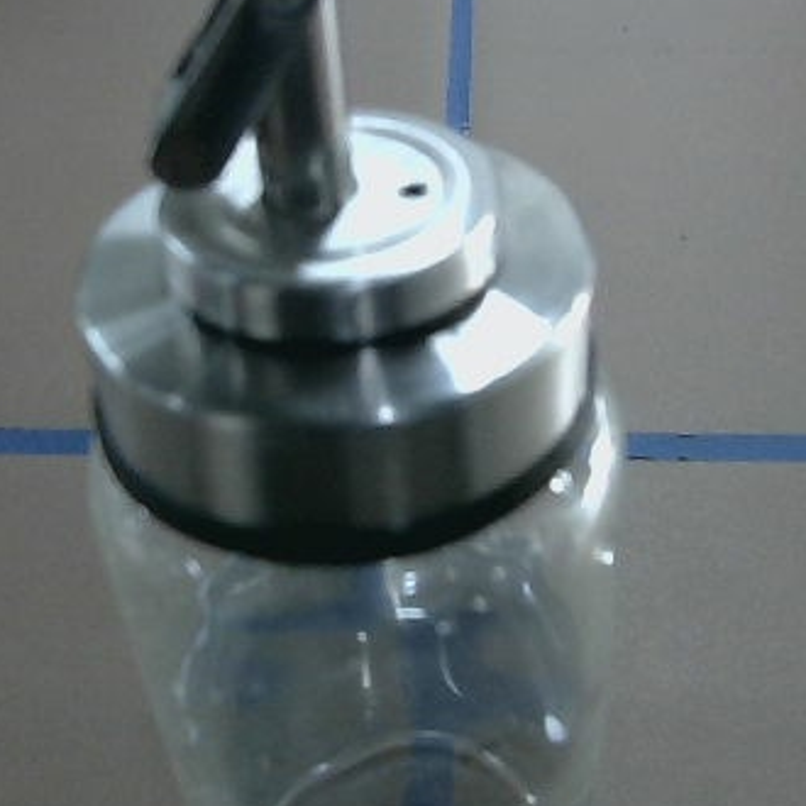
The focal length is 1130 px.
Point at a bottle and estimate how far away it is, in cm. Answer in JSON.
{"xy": [357, 457], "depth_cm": 9.7}
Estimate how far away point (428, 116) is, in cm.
46.3
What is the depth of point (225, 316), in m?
0.100
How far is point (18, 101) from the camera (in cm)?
47.9
